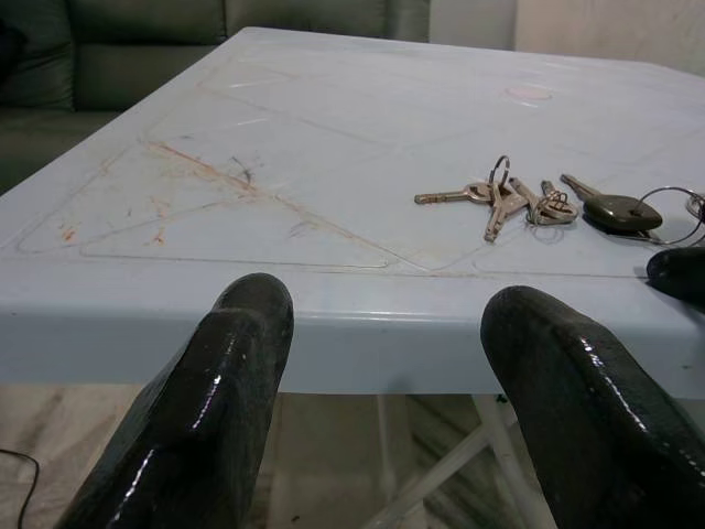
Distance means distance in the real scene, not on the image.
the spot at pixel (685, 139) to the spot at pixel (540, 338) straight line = 0.438m
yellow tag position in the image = Yellow tag not found
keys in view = Yes
